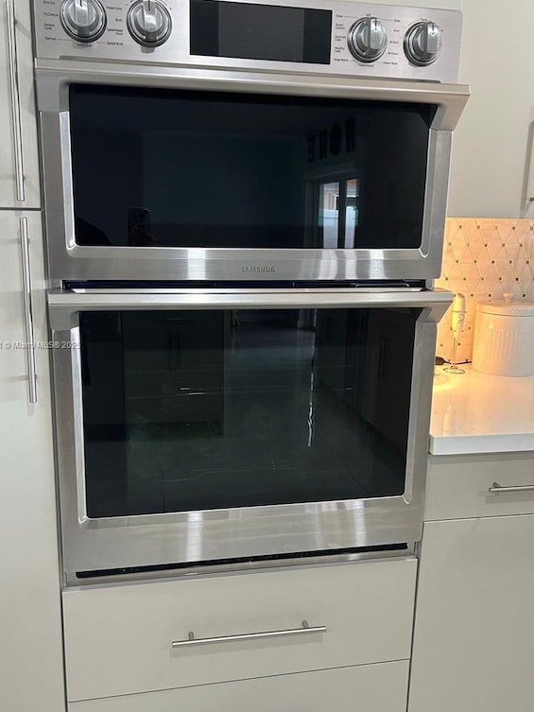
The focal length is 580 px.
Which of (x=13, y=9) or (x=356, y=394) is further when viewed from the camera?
(x=356, y=394)

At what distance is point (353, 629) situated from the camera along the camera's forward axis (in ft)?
4.27

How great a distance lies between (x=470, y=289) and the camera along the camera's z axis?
1869mm

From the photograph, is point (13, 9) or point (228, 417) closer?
point (13, 9)

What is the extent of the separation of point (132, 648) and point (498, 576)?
0.83 meters

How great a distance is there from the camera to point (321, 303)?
109 cm

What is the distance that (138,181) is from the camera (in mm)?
1004

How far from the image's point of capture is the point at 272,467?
121cm

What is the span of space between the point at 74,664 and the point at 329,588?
554 mm

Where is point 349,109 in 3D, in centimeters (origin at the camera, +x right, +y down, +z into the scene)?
(15, -45, 105)

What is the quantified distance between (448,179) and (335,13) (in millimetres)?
363

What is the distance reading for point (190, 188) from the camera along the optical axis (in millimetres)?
1025

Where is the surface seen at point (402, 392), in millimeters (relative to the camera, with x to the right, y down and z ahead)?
(281, 76, 1206)

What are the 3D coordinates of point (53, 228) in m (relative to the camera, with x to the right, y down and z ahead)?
(-0.37, -0.22, 1.00)

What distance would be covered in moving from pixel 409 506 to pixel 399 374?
0.97 ft

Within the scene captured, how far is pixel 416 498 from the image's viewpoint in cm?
126

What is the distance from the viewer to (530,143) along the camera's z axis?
1.46 meters

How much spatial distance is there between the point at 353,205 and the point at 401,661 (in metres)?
1.03

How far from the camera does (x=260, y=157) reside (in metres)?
1.04

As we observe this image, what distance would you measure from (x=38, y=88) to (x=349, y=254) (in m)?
0.61
